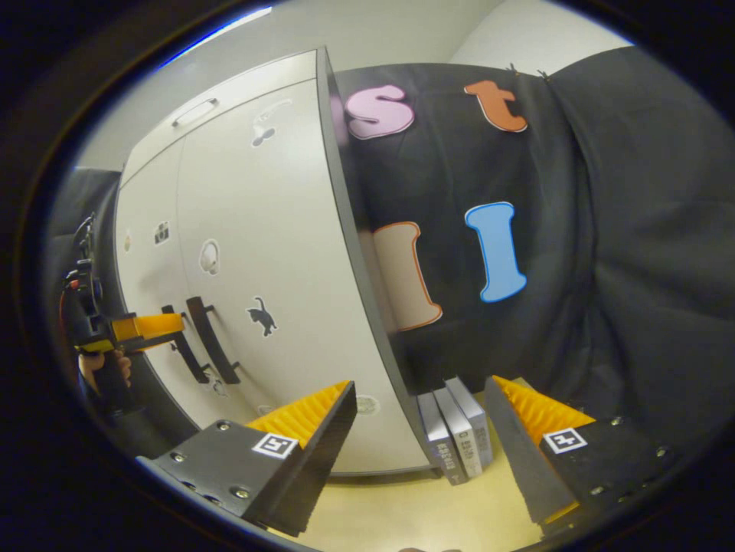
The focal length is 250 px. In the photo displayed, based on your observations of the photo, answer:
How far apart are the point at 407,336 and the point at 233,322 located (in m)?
0.484

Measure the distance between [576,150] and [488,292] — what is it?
610 mm

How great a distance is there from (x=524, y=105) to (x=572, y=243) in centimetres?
54.9

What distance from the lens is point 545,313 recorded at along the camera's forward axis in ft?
2.021

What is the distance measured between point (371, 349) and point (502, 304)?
1.694 ft

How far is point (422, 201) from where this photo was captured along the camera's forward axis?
1.911 ft

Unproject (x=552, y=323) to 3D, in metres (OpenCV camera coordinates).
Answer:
(0.605, 0.183, 0.632)

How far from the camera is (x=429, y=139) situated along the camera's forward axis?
0.553 meters

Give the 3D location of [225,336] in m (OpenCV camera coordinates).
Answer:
(-0.203, 0.091, 0.294)

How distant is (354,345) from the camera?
296 millimetres

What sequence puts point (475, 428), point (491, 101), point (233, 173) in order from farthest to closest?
point (491, 101) > point (475, 428) > point (233, 173)

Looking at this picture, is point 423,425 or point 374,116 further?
point 374,116

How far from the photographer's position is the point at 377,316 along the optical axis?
291 millimetres

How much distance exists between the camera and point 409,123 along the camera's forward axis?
1.799 ft

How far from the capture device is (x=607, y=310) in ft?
1.697

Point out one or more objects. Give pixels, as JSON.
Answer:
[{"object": "light wooden floor", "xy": [401, 514]}]

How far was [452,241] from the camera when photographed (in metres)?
0.599

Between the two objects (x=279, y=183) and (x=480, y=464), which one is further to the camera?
(x=480, y=464)
